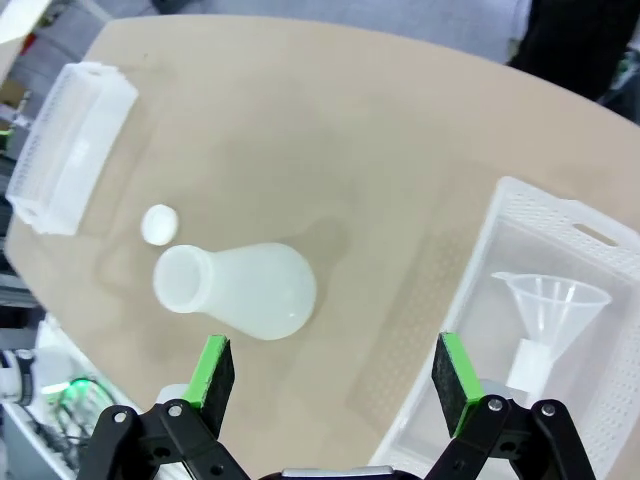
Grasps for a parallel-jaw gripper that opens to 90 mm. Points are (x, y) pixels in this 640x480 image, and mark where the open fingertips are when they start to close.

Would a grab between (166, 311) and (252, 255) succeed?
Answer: Yes

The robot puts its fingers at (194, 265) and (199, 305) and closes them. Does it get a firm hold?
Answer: No

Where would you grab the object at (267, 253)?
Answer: [[202, 335], [210, 229]]

